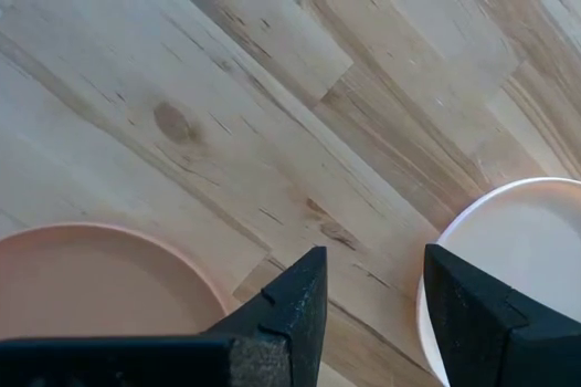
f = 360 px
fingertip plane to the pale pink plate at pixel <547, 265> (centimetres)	15.2
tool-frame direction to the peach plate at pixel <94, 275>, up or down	down
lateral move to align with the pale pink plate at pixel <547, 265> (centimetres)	15.1 to the right
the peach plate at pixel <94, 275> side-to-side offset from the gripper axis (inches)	7.0 to the left
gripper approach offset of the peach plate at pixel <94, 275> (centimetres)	10.8
